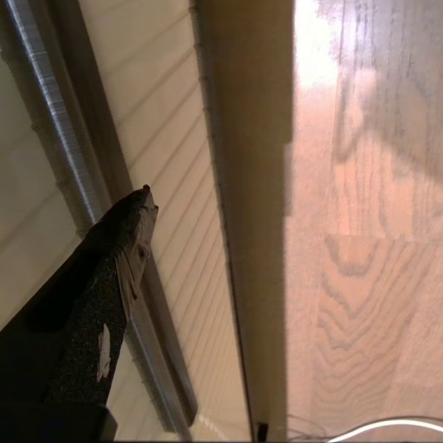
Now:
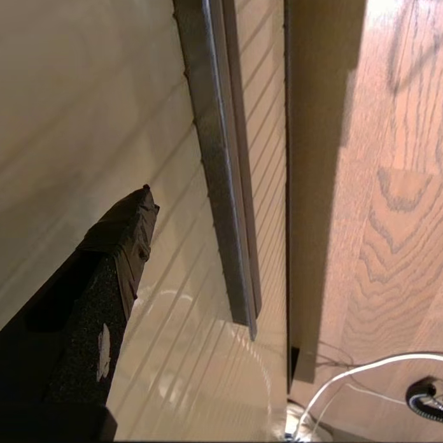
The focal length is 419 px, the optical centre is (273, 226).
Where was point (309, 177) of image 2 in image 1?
[257, 248]
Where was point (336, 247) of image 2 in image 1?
[293, 317]
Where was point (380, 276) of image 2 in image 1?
[342, 342]
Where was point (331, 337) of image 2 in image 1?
[300, 409]
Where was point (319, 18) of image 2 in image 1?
[249, 96]
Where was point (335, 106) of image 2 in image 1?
[275, 178]
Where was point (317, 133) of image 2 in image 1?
[260, 205]
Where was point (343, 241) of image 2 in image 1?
[299, 310]
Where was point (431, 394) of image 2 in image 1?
out of view
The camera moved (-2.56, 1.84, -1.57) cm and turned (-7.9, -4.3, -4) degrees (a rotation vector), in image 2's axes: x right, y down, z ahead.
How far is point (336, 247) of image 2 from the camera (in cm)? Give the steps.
Match in image 1: (293, 317)
Lens distortion: small
With the camera's turn undone = (293, 317) rotated by (7.9, 4.3, 4) degrees = (320, 261)
Disparity in x = 320 − 336 = -16 px
Pixels from centre = 320 − 273 = 47 px
Depth = (focal length × move right − pixels from centre × move ahead) ÷ disparity = (419 × (-2.56) − 47 × (-1.57)) ÷ (-16) = (-1072.64 − (-73.79)) ÷ (-16) = -998.85 ÷ (-16) = 62.4 cm
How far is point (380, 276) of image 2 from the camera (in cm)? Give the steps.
Match in image 1: (342, 342)
Lens distortion: small
With the camera's turn undone = (342, 342) rotated by (7.9, 4.3, 4) degrees = (366, 288)
Disparity in x = 366 − 380 = -14 px
Pixels from centre = 366 − 273 = 93 px
Depth = (focal length × move right − pixels from centre × move ahead) ÷ disparity = (419 × (-2.56) − 93 × (-1.57)) ÷ (-14) = (-1072.64 − (-146.01)) ÷ (-14) = -926.63 ÷ (-14) = 66.2 cm
